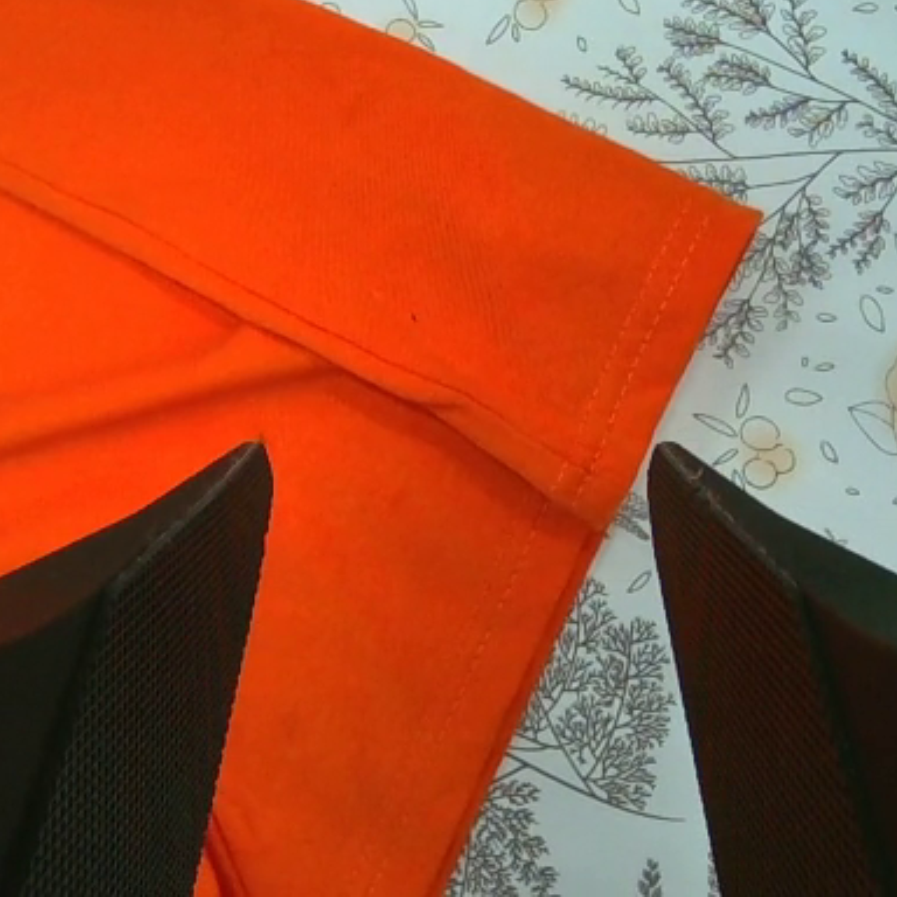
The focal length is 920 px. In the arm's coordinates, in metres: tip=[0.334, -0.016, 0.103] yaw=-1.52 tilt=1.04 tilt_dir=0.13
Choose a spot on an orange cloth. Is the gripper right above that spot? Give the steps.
Orange cloth: at (87, 213)
Spot straight below the gripper: (506, 478)
Gap right in the image ≈ -0.116 m
Gap up in the image ≈ 0.072 m
Image right, in the arm's axes = (cos(yaw), sin(yaw)) = (cos(-1.52), sin(-1.52)) = (0.051, -0.999)
Image up, in the arm's axes = (-sin(yaw), cos(yaw)) = (0.999, 0.051)
Move = gap right · image right + gap up · image up = -0.116 · (0.051, -0.999) + 0.072 · (0.999, 0.051) = (0.066, 0.120) m
Goal = tip + move = (0.334, -0.016) + (0.066, 0.120) = (0.400, 0.104) m
Distance to move = √(0.066² + 0.120²) = 0.137 m
Lined up (within 0.02 m)? 0.137 ≥ 0.02, so no
